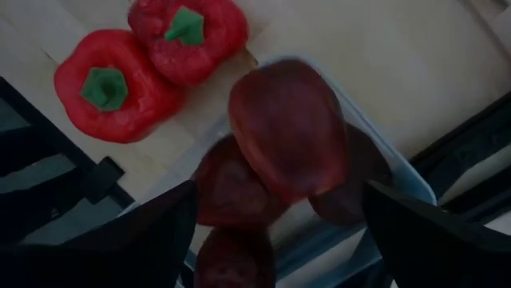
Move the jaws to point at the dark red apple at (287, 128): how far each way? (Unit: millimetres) 5 mm right, then 18 mm up.
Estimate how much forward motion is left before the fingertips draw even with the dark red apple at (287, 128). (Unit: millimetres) 31 mm.
